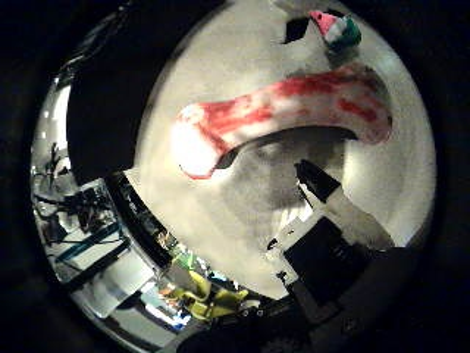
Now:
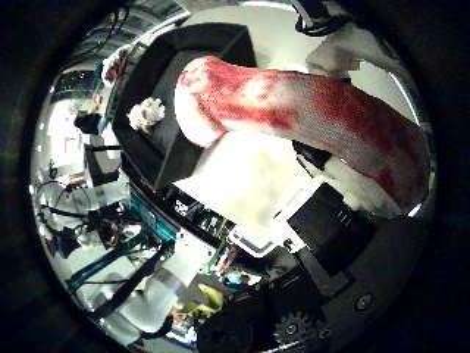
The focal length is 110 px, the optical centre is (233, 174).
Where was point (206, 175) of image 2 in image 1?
[142, 169]
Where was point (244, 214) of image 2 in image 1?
[190, 239]
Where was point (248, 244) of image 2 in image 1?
hidden
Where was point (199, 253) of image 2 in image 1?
[145, 265]
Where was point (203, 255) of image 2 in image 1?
[149, 268]
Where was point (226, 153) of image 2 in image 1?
[157, 133]
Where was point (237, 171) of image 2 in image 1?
[169, 167]
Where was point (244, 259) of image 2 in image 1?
hidden
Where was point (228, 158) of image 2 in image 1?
[158, 141]
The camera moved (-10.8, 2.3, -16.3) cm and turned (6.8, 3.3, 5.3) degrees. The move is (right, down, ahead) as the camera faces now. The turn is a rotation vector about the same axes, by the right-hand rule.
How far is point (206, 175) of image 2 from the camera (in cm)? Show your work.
Match in image 1: (142, 169)
Lens distortion: too large to triangulate
Depth ≈ 33.1 cm
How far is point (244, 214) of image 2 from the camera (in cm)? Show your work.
Match in image 1: (190, 239)
Lens distortion: too large to triangulate
Depth ≈ 31.5 cm
